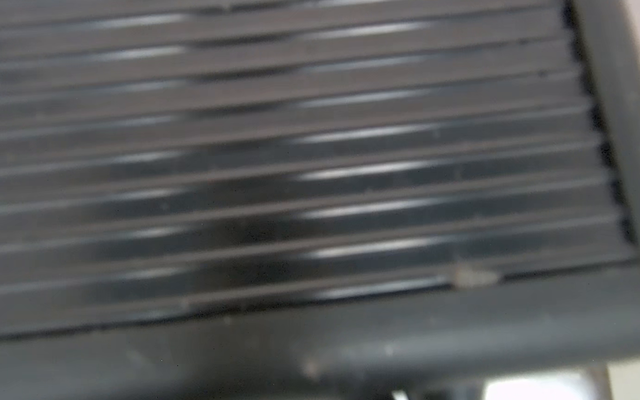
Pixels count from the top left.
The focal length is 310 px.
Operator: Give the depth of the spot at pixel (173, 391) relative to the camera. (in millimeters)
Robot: about 37 millimeters
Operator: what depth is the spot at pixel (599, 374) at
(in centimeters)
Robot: about 11.7 centimeters
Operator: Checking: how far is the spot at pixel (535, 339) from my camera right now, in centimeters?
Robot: about 4.8 centimeters
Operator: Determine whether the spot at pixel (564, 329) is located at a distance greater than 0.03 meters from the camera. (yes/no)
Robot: yes
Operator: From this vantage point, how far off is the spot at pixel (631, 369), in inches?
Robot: about 4.1 inches
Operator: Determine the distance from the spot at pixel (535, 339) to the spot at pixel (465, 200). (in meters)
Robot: about 0.019 meters
